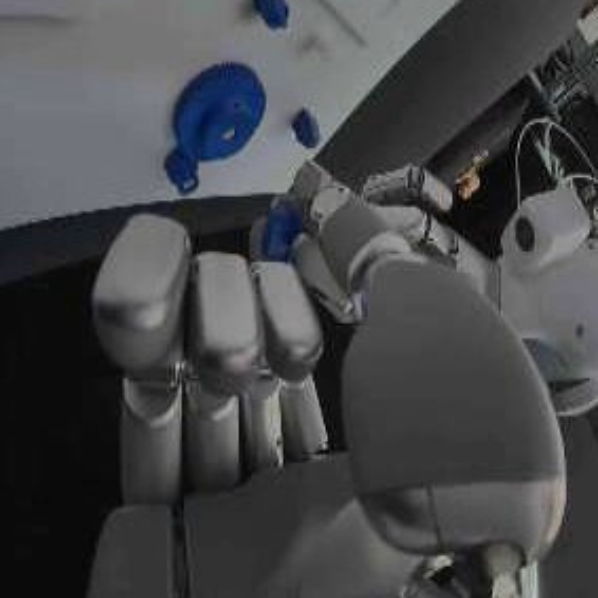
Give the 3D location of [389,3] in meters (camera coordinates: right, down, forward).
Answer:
(0.058, -0.162, 0.147)

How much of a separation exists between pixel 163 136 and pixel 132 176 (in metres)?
0.032

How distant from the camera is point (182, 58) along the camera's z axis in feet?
0.396

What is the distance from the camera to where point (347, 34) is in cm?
16.4

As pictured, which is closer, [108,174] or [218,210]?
[108,174]

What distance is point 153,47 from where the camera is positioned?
0.106 meters

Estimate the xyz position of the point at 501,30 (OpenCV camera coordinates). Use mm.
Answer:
(246, -271, 234)

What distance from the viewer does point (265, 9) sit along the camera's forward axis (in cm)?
11.2

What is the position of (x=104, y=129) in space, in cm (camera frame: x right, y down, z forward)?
(-10.7, -7.2, 12.5)

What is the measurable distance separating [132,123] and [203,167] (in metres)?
0.076

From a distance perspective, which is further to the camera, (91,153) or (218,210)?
(218,210)

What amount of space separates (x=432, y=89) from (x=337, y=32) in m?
0.216

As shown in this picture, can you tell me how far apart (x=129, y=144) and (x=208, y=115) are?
5.0 cm

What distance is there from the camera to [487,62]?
294 mm

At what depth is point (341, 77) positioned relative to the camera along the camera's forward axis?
0.665 feet

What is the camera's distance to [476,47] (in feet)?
0.819

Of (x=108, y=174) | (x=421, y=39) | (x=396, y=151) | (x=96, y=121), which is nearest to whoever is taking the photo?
(x=96, y=121)

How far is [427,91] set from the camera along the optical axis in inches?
11.94

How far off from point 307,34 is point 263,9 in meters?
0.048

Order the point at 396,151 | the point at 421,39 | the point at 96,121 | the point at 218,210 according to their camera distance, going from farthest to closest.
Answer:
the point at 396,151 > the point at 218,210 > the point at 421,39 > the point at 96,121

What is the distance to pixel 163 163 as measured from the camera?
0.576 ft

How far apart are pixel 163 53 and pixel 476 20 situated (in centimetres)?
29.7

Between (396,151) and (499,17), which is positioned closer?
(499,17)
